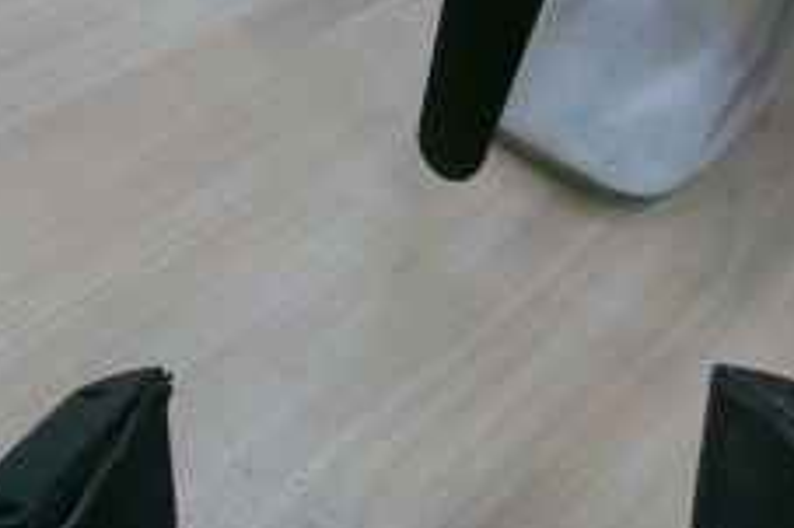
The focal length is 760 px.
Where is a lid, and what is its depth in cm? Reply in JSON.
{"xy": [484, 43], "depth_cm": 12.8}
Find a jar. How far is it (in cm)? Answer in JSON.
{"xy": [655, 82], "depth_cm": 20.7}
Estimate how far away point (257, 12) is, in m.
0.209
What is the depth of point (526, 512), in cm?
13.7
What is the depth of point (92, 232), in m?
0.162
